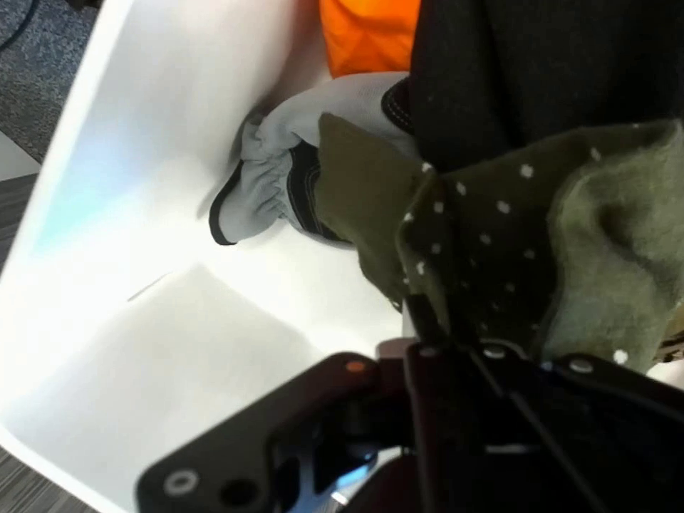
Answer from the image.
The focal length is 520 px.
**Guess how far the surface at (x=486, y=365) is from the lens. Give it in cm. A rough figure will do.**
12 cm, roughly.

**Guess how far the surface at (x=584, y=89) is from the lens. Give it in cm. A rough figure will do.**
Somewhere near 17 cm.

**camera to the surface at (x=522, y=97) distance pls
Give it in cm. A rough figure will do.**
Roughly 17 cm from the viewpoint.

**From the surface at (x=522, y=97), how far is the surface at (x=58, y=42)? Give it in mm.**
roughly 1267 mm

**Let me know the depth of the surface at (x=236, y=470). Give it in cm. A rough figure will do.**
I'd say 9 cm.

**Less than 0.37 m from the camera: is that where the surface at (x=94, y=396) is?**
yes

